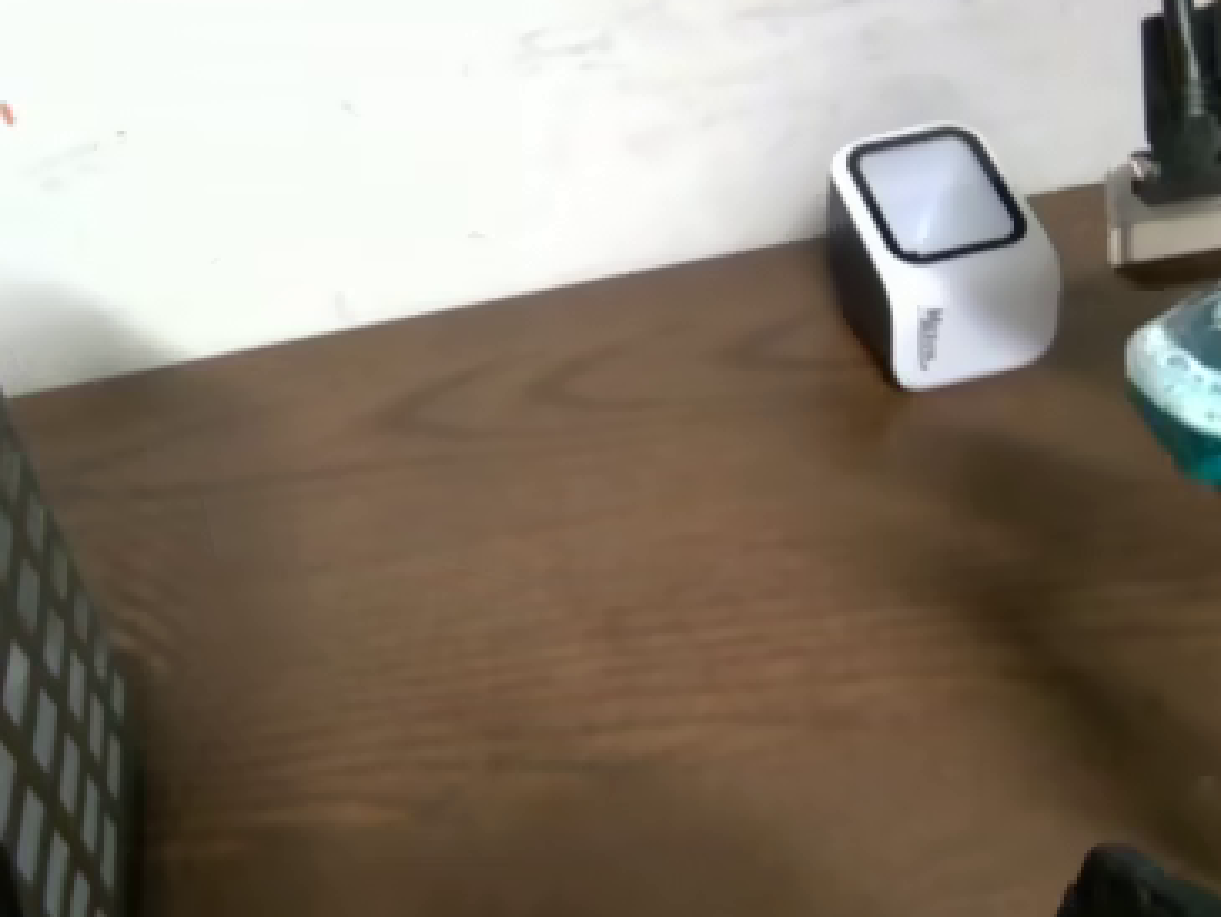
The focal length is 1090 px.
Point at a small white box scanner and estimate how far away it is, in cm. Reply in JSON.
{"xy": [941, 256], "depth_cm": 53.3}
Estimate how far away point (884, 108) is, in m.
0.630
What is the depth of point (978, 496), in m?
0.502
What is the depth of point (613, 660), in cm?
46.4
